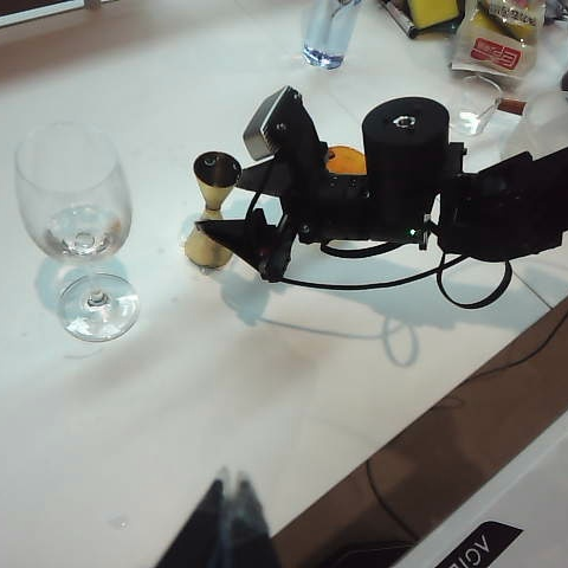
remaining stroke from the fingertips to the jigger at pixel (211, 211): 428 millimetres
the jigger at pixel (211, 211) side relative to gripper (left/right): Left
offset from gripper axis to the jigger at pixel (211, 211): Left: 64 millimetres, down: 111 millimetres
